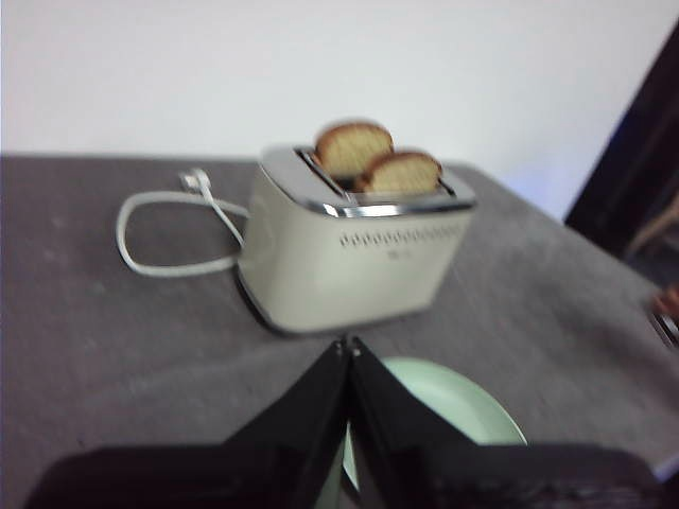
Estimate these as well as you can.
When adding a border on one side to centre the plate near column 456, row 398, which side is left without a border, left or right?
left

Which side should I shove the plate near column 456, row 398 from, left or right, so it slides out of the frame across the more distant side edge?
right

